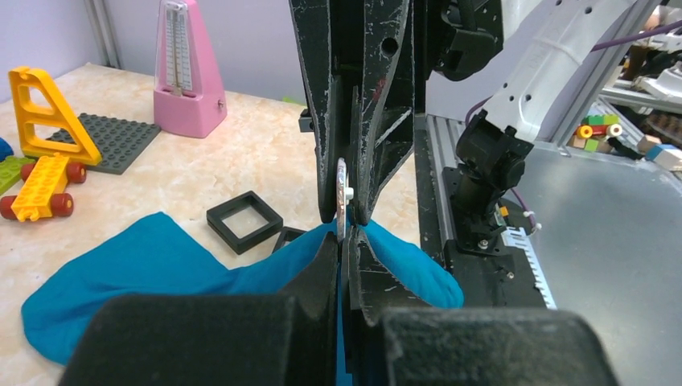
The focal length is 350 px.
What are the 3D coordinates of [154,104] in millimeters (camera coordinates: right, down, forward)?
(-316, -145, 568)

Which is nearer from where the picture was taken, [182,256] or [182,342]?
[182,342]

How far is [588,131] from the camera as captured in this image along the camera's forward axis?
772 mm

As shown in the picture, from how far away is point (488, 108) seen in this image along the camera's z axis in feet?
1.483

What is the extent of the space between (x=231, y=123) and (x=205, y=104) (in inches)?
2.86

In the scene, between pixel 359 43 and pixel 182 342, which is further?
pixel 359 43

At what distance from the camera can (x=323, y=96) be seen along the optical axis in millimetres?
159

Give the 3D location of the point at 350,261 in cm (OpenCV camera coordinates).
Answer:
(0.1, 2.1, 10.7)

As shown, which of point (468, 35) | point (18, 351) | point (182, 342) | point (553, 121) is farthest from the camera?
point (553, 121)

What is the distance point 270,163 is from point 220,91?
174 mm

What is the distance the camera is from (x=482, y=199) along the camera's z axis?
0.499m

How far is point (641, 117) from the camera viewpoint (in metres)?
1.163

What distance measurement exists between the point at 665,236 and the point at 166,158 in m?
0.828

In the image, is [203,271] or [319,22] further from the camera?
[203,271]

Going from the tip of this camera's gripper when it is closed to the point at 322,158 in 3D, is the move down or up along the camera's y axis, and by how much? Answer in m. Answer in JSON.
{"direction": "up", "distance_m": 0.035}

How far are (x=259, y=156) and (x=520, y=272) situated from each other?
42.7 cm

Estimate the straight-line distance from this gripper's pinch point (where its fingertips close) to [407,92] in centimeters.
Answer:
9.1

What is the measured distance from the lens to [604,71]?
680 mm

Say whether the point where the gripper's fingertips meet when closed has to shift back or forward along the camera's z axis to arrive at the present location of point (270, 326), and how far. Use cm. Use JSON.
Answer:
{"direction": "back", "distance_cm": 11.7}

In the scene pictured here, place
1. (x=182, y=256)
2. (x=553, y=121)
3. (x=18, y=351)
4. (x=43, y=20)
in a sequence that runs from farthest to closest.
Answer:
1. (x=553, y=121)
2. (x=43, y=20)
3. (x=182, y=256)
4. (x=18, y=351)

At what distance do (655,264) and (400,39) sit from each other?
0.599 m

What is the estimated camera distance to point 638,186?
0.697m

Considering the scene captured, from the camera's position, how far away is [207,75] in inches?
22.34

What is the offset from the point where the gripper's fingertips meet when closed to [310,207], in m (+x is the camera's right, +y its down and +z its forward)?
(-0.053, 0.001, 0.351)

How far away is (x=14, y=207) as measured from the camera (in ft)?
1.245

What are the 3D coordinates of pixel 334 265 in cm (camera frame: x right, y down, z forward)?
(-0.3, 2.2, 10.3)

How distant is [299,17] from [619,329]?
0.499 metres
